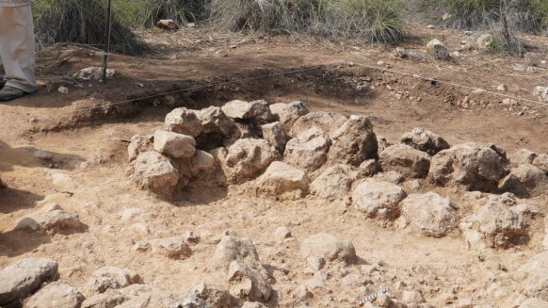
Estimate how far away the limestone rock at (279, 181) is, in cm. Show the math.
Edges: (255, 181), (309, 181)
Real size ≈ 24.5 cm
Apparent size = 309 - 255 = 54 px
Focal length ≈ 820 px
Depth = focal length × real size / apparent size = 820 × 24.5 / 54 = 372.0 cm
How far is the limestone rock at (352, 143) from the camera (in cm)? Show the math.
Edges: (329, 148), (378, 148)
Real size ≈ 22.9 cm
Apparent size = 378 - 329 = 49 px
Depth = focal length × real size / apparent size = 820 × 22.9 / 49 = 383.2 cm
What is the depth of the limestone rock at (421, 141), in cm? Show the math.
Edges: (406, 131), (445, 149)
Real size ≈ 20.5 cm
Apparent size = √((445 - 406)² + (149 - 131)²) = 43 px
Depth = focal length × real size / apparent size = 820 × 20.5 / 43 = 390.9 cm
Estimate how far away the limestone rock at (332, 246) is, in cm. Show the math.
Edges: (300, 244), (356, 251)
Real size ≈ 20.4 cm
Apparent size = √((356 - 300)² + (251 - 244)²) = 56 px
Depth = focal length × real size / apparent size = 820 × 20.4 / 56 = 298.7 cm
